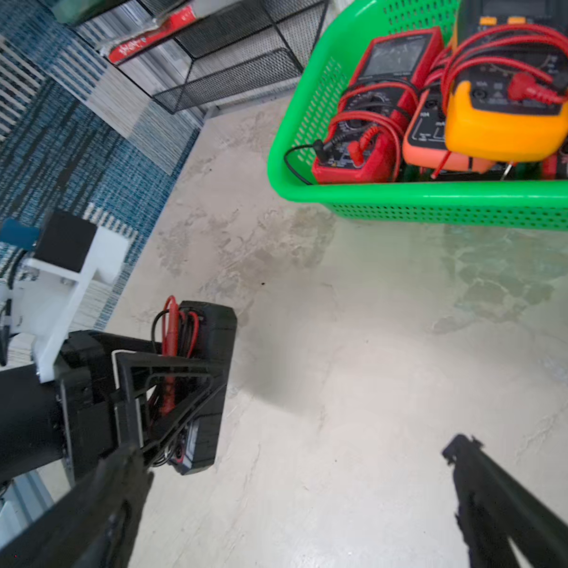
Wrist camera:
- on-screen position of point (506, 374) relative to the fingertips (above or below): Above
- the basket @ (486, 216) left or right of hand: Right
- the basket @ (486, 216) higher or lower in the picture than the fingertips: Higher
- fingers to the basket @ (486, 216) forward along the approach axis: 7.9 in
